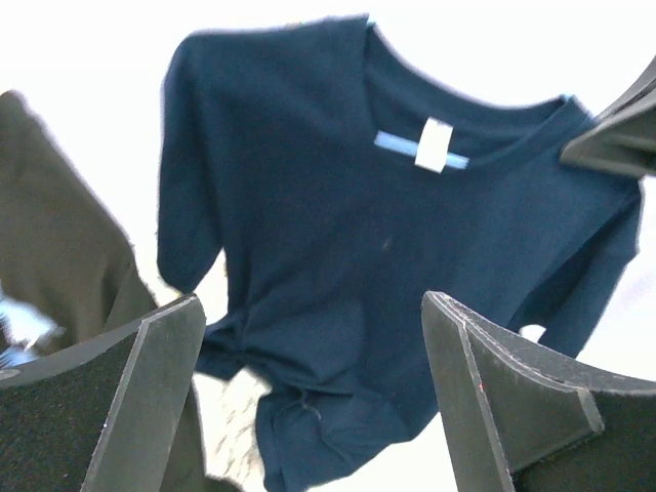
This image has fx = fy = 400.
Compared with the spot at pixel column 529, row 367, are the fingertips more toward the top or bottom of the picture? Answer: top
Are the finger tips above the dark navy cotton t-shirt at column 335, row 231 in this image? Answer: no
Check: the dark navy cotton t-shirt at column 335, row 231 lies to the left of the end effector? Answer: no
